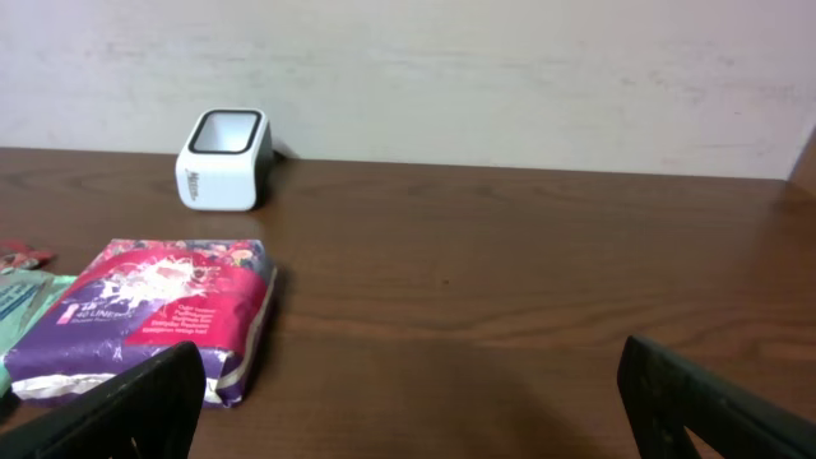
**Question:** How far past the fingertips, in the pointing direction, is the teal packet at column 32, row 288?
A. 18.6 cm
B. 40.7 cm
**Answer:** A.

**Question:** My fingers vs the teal packet at column 32, row 288: how far apart, left to right?
A. left 27.9 cm
B. right 27.9 cm
**Answer:** A.

